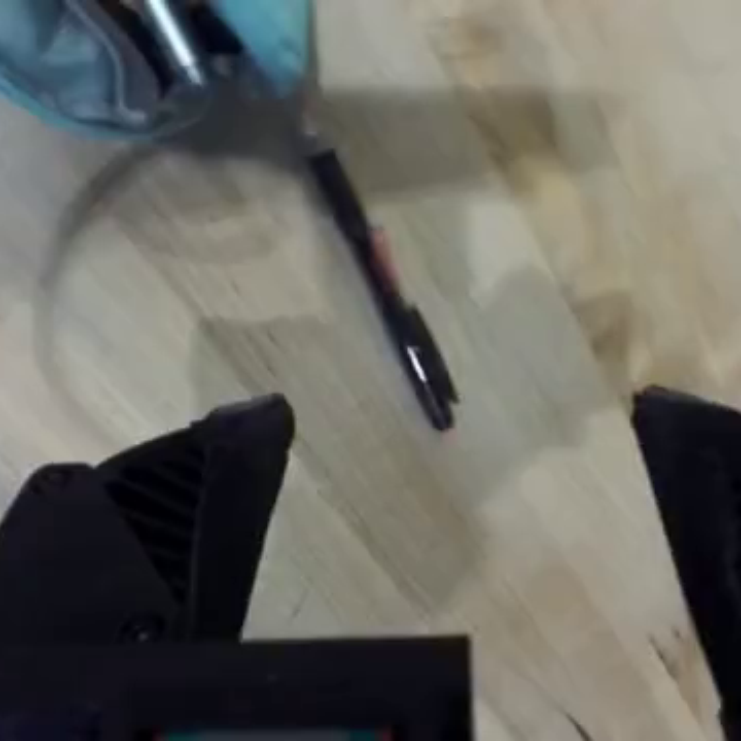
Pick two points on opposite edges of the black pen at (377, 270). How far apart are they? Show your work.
True size ~ 13.8 cm
Edges: (306, 122), (452, 426)
Size in the image = sqrt((452 - 306)**2 + (426 - 122)**2) = 337 px
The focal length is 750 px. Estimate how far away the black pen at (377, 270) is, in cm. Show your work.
Depth = focal length * true size / size in the image = 750 * 13.8 / 337 = 30.7 cm
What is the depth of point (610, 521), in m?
0.374
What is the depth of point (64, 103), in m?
0.204
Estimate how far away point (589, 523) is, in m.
0.372
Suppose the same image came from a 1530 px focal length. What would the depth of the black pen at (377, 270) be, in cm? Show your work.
Depth = focal length * true size / size in the image = 1530 * 13.8 / 337 = 62.7 cm
